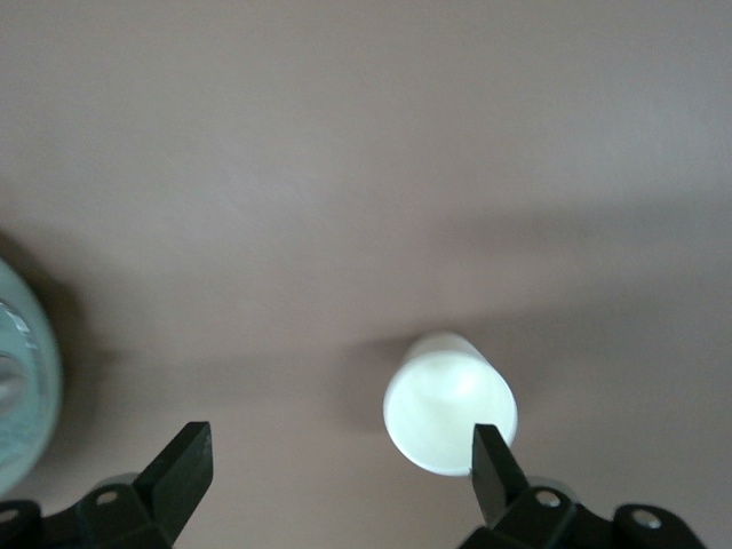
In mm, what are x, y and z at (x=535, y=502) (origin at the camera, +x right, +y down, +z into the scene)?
(39, 52, 102)

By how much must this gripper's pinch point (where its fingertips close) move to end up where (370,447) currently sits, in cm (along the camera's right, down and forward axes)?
(1.1, 7.4, 19.5)

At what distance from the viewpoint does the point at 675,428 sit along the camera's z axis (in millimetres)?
337

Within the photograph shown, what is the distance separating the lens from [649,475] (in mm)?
345

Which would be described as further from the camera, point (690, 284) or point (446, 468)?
point (690, 284)

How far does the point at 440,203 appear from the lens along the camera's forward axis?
0.326m

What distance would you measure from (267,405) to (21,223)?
24.6 cm

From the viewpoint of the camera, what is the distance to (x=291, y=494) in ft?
1.219

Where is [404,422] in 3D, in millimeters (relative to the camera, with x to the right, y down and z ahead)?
(21, 86, 265)

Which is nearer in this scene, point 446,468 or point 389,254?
point 446,468

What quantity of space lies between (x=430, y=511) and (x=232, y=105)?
356 millimetres

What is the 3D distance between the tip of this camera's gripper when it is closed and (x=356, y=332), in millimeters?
183

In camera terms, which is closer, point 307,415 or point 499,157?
point 499,157

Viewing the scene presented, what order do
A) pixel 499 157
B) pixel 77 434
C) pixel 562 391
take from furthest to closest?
pixel 77 434
pixel 562 391
pixel 499 157

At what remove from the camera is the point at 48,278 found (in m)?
0.359

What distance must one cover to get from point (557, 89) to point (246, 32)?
0.739 feet

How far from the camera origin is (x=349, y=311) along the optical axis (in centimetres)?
34.4

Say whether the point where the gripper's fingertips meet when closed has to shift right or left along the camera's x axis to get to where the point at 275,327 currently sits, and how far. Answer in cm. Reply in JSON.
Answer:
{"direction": "left", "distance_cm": 6.4}

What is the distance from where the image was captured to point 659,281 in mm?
322

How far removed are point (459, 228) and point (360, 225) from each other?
7.3 centimetres

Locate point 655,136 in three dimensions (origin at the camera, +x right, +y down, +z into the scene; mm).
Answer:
(200, -100, 307)

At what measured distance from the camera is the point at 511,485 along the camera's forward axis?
4.48 inches

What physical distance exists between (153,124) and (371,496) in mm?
342

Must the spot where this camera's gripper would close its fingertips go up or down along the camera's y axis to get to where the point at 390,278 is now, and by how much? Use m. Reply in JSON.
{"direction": "up", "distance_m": 0.063}

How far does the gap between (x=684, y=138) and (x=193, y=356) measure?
40.0 centimetres

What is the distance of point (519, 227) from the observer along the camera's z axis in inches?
12.74

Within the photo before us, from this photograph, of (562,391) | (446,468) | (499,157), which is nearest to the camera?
(446,468)
